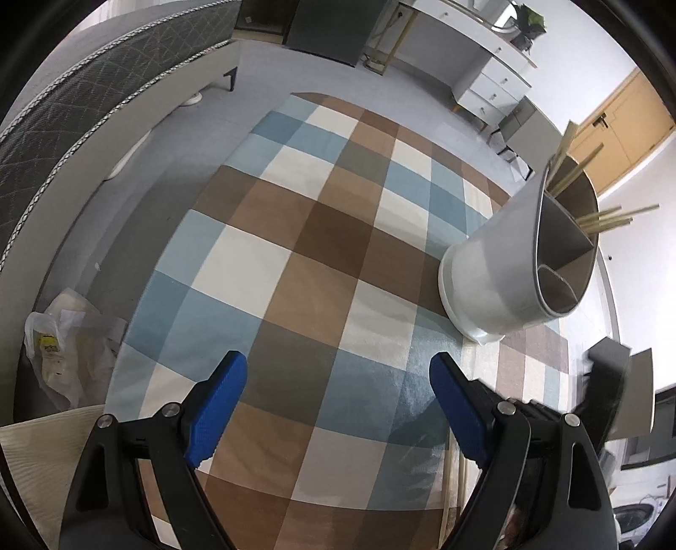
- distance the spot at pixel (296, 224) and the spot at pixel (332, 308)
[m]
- about 0.084 metres
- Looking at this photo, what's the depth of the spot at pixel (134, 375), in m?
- about 0.142 metres
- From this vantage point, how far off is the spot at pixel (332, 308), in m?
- about 0.213 metres
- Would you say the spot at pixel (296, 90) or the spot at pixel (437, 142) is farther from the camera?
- the spot at pixel (437, 142)
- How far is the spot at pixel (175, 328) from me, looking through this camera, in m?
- about 0.167 metres
